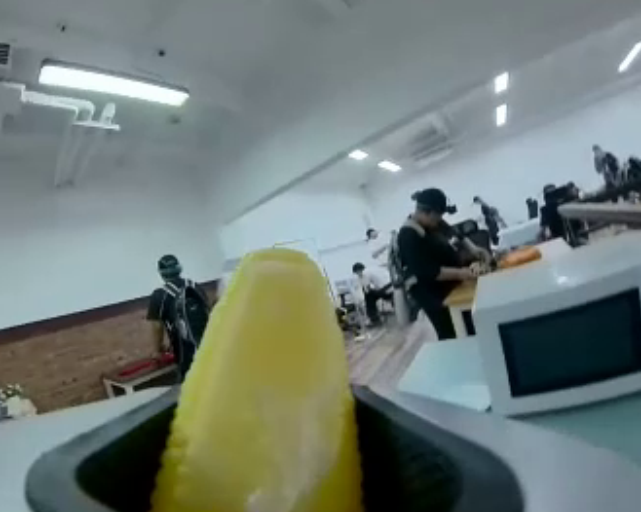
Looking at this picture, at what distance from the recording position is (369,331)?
4.383 metres

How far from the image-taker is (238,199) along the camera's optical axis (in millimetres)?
3514

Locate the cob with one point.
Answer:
(258, 474)

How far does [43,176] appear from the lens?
217.3 cm

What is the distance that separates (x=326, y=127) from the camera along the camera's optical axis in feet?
8.951

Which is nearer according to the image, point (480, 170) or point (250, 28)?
point (250, 28)

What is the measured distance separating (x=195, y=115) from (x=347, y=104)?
67.65 inches

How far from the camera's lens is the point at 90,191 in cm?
256.5

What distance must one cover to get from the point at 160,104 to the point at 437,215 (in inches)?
108.94

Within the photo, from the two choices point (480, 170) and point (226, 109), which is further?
point (480, 170)

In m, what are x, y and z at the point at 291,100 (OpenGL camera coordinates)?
(-0.275, 1.631, -2.852)

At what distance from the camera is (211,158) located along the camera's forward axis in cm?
362.4

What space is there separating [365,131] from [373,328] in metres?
2.974

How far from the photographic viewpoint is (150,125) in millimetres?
2713

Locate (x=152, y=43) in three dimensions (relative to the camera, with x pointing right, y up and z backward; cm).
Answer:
(-137.8, 181.8, -191.4)

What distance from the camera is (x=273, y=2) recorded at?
2.056 m

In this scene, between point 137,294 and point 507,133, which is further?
point 507,133

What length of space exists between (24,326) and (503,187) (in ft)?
27.415
